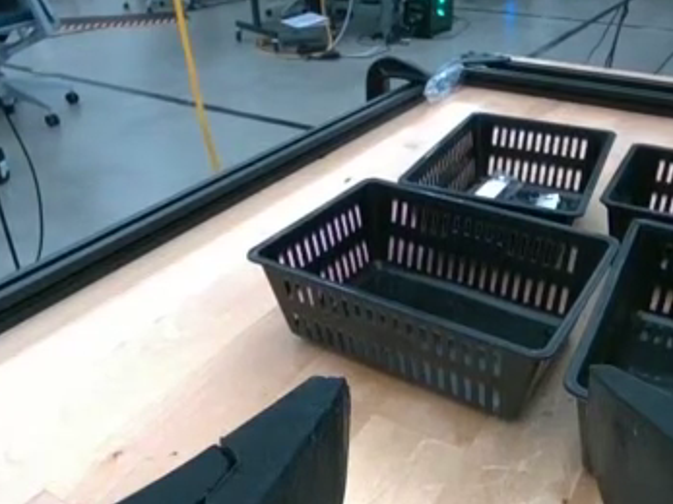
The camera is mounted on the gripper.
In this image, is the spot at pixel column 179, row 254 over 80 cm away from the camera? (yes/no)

No

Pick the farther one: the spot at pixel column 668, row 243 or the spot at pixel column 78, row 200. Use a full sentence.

Comparing how far the spot at pixel column 668, row 243 and the spot at pixel column 78, row 200 are from the camera, the farther is the spot at pixel column 78, row 200.

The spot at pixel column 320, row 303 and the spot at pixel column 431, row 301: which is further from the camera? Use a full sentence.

As for the spot at pixel column 320, row 303 and the spot at pixel column 431, row 301, the farther away is the spot at pixel column 431, row 301.

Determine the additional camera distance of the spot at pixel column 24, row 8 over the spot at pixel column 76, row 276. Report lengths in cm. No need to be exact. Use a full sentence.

Along the optical axis, the spot at pixel column 24, row 8 is offset behind the spot at pixel column 76, row 276 by 284 cm.

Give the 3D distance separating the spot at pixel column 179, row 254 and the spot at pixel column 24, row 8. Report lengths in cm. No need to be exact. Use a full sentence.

The vector from the spot at pixel column 179, row 254 to the spot at pixel column 24, row 8 has a length of 334 cm.

